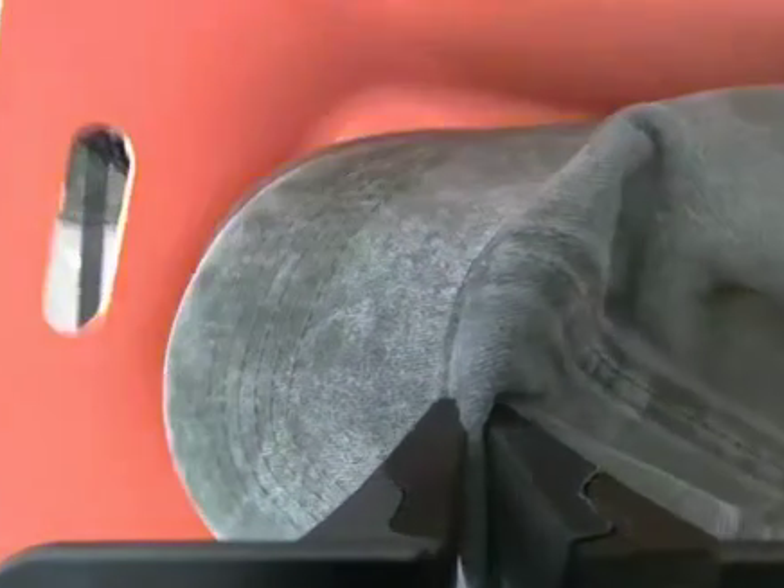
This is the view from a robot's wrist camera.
<question>Operator question: is the dark grey hat at (716, 371) on the right of the gripper? Return a boolean.</question>
<answer>True</answer>
<question>by how far is the orange bin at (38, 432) above or below the gripper axis in the wrist cam image
Give it in cm.</question>
<answer>3cm down</answer>
<question>How far do I need to slide sideways to line up with the orange bin, in cm?</question>
<answer>13cm left</answer>
<question>How far should the end effector advance along its axis to be level with the orange bin, in cm?</question>
<answer>About 6cm</answer>
<question>How much more must the gripper move forward for its fingers to be level with the dark grey hat at (716, 371), in cm?</question>
<answer>About 2cm</answer>
